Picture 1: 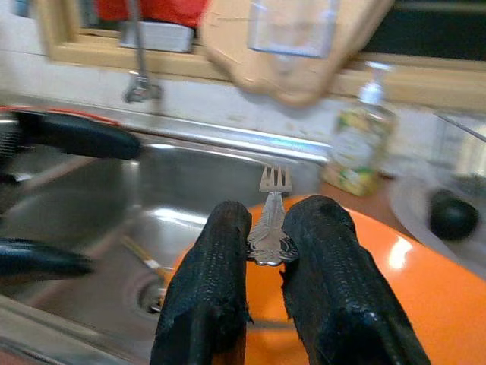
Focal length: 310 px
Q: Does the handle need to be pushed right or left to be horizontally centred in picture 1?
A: Right
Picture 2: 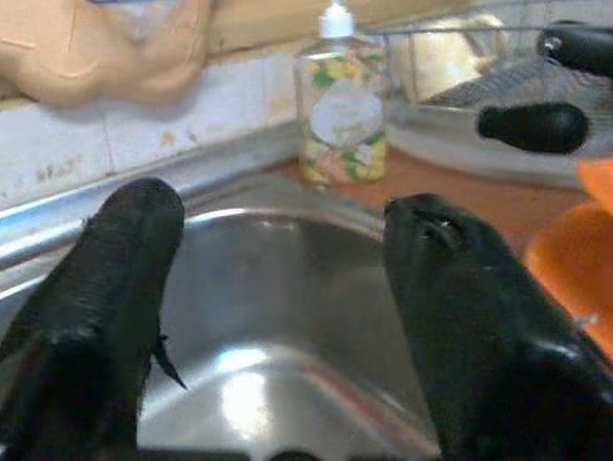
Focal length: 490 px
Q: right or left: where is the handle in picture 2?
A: Right
